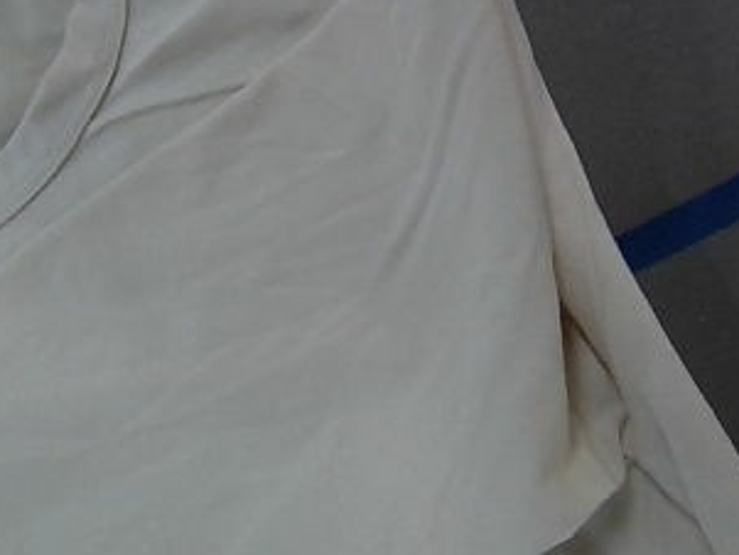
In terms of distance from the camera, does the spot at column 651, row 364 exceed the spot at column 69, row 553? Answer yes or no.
no
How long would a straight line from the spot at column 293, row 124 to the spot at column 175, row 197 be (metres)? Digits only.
0.041
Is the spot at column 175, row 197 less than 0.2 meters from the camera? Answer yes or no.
no
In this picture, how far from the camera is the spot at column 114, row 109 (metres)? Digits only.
0.322
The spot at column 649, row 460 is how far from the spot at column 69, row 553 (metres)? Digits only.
0.165
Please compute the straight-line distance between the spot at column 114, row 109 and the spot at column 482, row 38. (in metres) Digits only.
0.117
